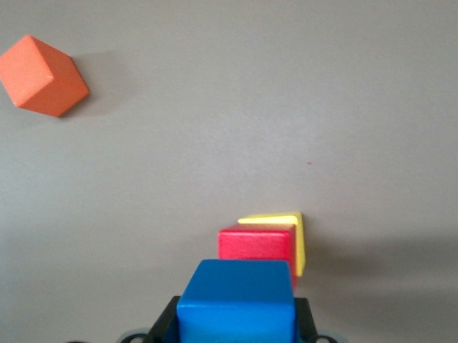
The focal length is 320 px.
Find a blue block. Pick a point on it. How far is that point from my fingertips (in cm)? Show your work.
Where the fingertips would meet: at (241, 315), depth ~ 16.4 cm
Blue block: at (237, 318), depth ~ 13.4 cm
Ahead = object depth - fingertip depth = 13.4 - 16.4 = -3.0 cm
Right of the fingertips ~ 0.0 cm
Down from the fingertips ~ -0.9 cm
Straight-line distance = sqrt(ahead**2 + right**2 + down**2) = sqrt((-3.0)**2 + 0.0**2 + (-0.9)**2) = 3.1 cm
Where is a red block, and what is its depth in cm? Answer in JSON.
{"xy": [253, 245], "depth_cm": 20.8}
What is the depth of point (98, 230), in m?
0.341
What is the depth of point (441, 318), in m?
0.285
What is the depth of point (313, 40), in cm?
29.6
